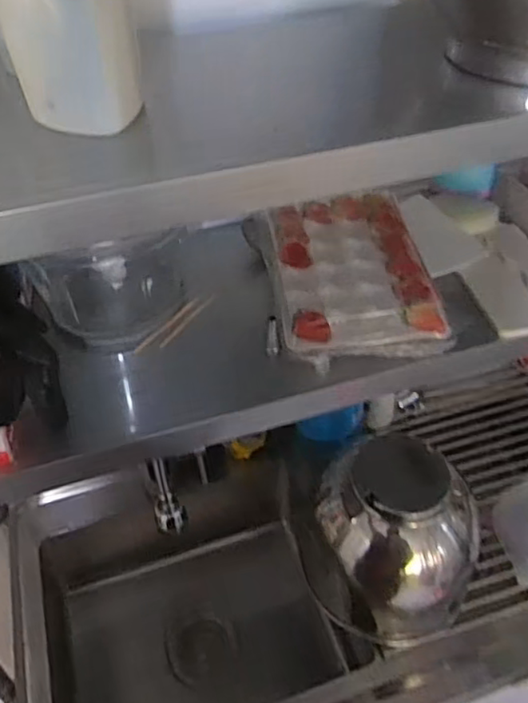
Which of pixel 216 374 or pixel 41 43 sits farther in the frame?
pixel 216 374

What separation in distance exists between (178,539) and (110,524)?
0.113m

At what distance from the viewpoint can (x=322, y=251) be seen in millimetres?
661

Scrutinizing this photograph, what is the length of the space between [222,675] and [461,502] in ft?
1.589

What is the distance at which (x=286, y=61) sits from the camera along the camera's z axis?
671 millimetres

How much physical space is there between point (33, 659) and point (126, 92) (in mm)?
725

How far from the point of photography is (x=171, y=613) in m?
1.049

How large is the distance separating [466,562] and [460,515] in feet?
0.209

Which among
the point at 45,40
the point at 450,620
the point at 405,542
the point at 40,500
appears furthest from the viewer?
the point at 40,500

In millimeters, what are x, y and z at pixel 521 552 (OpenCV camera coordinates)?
(336, 259, 887)

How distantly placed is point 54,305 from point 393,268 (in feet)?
1.141

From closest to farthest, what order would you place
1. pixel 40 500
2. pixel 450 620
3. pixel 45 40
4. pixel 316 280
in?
pixel 45 40 < pixel 316 280 < pixel 450 620 < pixel 40 500

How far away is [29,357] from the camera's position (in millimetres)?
508

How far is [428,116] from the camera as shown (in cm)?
57.0

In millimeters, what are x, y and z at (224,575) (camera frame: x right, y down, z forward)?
(-69, 359, 1075)

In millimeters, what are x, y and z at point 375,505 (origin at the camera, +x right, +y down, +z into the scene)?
(123, 169, 741)

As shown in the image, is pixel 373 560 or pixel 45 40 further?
pixel 373 560

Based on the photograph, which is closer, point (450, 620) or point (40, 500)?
point (450, 620)

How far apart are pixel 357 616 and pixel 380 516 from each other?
7.67 inches

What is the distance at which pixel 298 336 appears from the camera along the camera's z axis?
1.946ft

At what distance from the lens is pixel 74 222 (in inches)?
17.58

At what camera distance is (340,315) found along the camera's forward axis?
605 mm

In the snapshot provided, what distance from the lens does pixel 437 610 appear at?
0.847m
